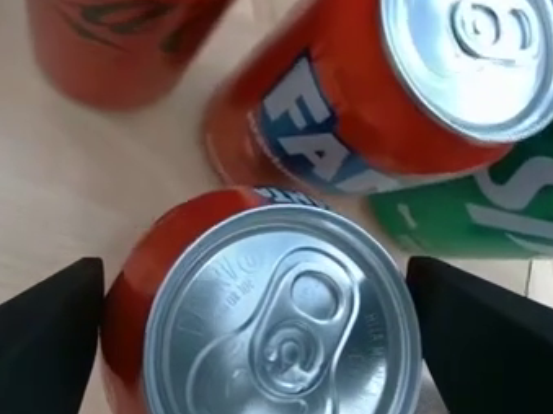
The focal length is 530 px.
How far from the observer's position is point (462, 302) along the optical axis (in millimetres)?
92

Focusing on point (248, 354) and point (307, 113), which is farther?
point (307, 113)

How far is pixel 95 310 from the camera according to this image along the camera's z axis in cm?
9.7

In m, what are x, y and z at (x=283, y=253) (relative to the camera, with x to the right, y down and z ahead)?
(0.001, 0.008, 0.096)

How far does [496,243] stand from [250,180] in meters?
0.09

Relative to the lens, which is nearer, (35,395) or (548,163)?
(35,395)

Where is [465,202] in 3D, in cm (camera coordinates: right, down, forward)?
(6.5, -0.2, 19.2)

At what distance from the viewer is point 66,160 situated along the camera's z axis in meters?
0.20

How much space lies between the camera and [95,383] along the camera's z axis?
0.19 m

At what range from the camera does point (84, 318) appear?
9.0 centimetres

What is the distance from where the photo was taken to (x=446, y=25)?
12.1 cm

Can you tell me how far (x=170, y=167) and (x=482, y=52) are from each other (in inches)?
5.10

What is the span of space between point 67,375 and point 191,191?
0.453ft

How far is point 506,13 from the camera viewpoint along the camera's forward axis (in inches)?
5.03

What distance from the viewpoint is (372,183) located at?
14.8 centimetres

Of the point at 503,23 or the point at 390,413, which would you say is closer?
the point at 390,413

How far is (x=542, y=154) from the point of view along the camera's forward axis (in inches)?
6.34

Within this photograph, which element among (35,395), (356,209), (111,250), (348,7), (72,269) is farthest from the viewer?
(356,209)

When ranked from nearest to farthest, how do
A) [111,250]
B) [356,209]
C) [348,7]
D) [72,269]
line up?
[72,269] < [348,7] < [111,250] < [356,209]

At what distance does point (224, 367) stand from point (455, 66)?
0.08 meters

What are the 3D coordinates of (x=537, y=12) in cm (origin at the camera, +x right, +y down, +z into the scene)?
(6.1, -4.6, 13.2)

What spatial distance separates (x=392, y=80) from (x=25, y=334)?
0.290 feet

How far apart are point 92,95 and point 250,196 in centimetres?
11.6
